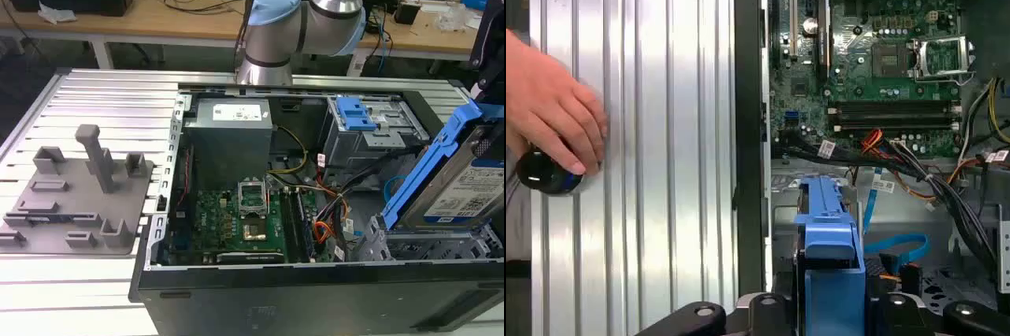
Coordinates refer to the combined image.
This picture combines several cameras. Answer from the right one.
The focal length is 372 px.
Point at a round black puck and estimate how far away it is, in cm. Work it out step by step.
Position in the image: (543, 172)
Endpoints: (539, 189), (555, 162)
Size in pixels = √((555 − 539)² + (189 − 162)²) = 31 px
True size ≈ 3.6 cm
Distance from the camera = focal length × true size / size in pixels = 372 × 3.6 / 31 = 43.2 cm
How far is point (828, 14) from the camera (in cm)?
38.8
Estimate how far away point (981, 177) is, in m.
0.390
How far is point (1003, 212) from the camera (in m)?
0.360
